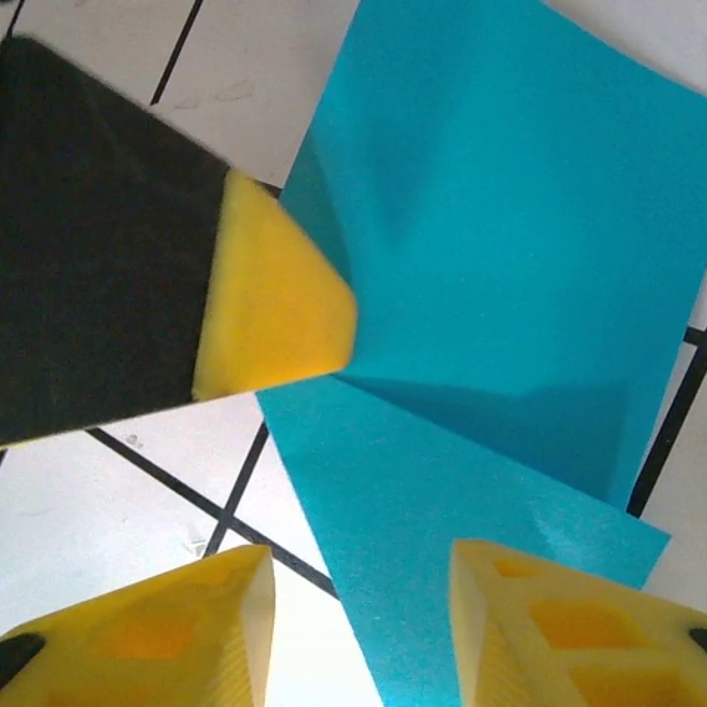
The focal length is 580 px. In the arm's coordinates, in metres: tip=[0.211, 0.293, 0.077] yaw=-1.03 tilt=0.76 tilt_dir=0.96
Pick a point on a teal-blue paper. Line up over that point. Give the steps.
Teal-blue paper: pixel (513, 190)
Where the gripper would land: (434, 545)
Offset right in the image ≈ 0.025 m
Offset up in the image ≈ 0.088 m
Image right, in the arm's axes = (cos(yaw), sin(yaw)) = (cos(-1.03), sin(-1.03)) = (0.515, -0.857)
Image up, in the arm's axes = (-sin(yaw), cos(yaw)) = (0.857, 0.515)
Move = offset right * image right + offset up * image up = 0.025 * (0.515, -0.857) + 0.088 * (0.857, 0.515) = (0.088, 0.024) m
Target = tip + move = (0.211, 0.293) + (0.088, 0.024) = (0.299, 0.317) m
Length of the move = sqrt(0.088^2 + 0.024^2) = 0.091 m
Lined up before the move (within 0.02 m)? 0.091 >= 0.02, so no
